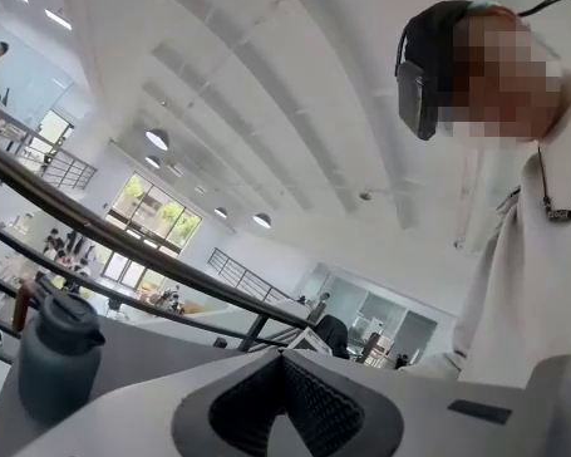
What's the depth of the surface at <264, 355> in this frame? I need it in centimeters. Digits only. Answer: 8.9
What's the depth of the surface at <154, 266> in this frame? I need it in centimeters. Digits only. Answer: 60.1
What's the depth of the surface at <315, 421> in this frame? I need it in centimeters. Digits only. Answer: 5.8
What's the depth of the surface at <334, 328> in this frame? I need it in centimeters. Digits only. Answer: 136.7
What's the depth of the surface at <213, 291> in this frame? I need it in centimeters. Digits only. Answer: 78.6
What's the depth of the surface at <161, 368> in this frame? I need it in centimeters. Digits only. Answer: 39.9
